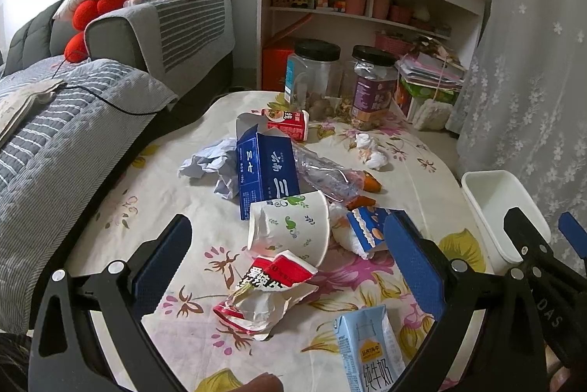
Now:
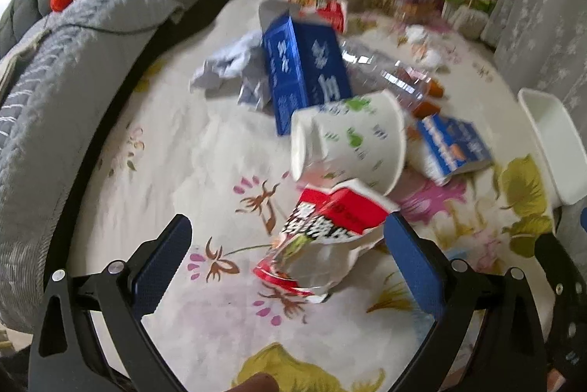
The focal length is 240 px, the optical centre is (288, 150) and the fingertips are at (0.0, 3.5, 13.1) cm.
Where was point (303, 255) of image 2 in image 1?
[248, 297]
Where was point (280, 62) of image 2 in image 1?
[247, 165]
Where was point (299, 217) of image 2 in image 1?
[250, 276]
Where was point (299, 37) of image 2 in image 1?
[261, 149]
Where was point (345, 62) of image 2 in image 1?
[297, 167]
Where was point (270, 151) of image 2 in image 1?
[234, 231]
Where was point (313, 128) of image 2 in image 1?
[261, 215]
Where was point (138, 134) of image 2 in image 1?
[132, 201]
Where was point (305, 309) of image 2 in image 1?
[251, 345]
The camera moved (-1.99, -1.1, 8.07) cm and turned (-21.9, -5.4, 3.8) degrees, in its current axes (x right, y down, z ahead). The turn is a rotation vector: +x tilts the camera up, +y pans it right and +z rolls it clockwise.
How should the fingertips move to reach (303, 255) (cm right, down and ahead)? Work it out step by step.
In image 1: (248, 297)
Lens distortion: too large to triangulate
Depth ≈ 13.8 cm
Right of the camera ≈ 0.9 cm
Down from the camera ≈ 6.5 cm
Offset = (right, down, depth) − fingertips = (0.9, 6.5, 13.8) − (0.0, 3.5, 13.1) = (0.9, 3.0, 0.7) cm
Between the fingers? no
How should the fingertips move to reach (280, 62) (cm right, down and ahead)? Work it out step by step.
In image 1: (247, 165)
Lens distortion: too large to triangulate
Depth ≈ 21.6 cm
Right of the camera ≈ -0.7 cm
Down from the camera ≈ -8.3 cm
Offset = (right, down, depth) − fingertips = (-0.7, -8.3, 21.6) − (0.0, 3.5, 13.1) = (-0.7, -11.8, 8.5) cm
Between the fingers? no
